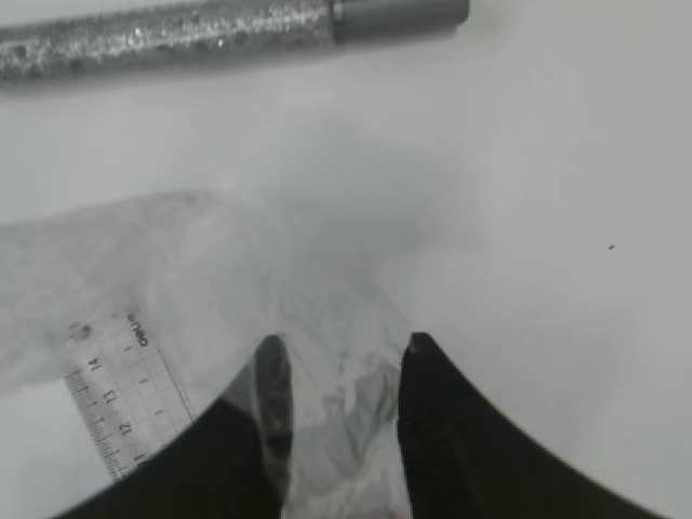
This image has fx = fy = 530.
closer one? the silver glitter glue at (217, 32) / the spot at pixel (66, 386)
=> The silver glitter glue at (217, 32) sits closer.
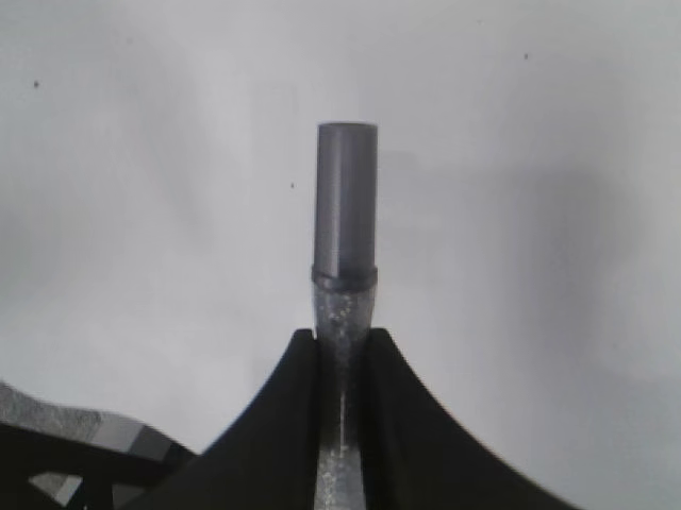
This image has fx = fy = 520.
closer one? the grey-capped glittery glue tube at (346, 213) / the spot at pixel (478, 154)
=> The grey-capped glittery glue tube at (346, 213) sits closer.
